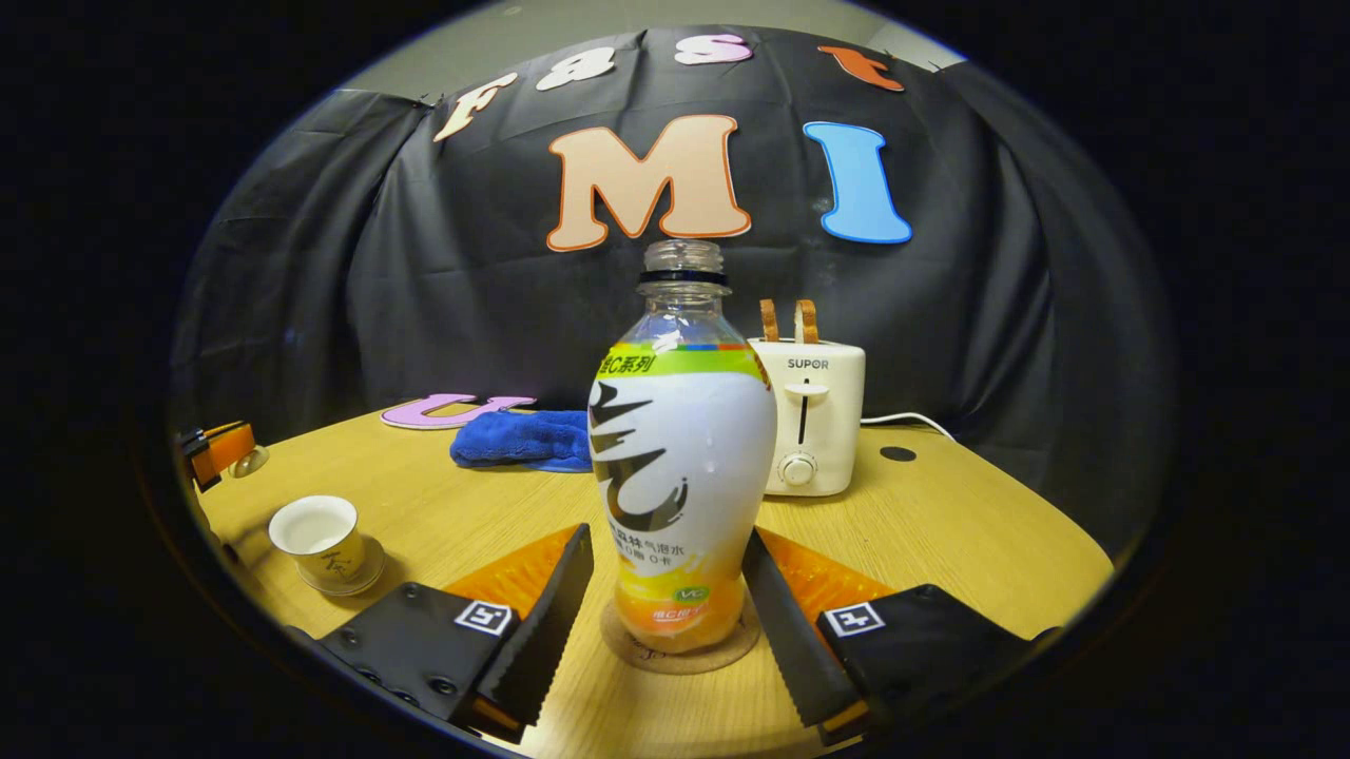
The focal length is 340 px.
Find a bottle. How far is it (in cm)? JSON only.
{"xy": [681, 409], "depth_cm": 9.3}
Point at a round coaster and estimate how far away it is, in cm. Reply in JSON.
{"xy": [747, 634], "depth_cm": 14.3}
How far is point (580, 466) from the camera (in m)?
0.42
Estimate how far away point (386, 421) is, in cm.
55.9
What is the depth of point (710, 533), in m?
0.10
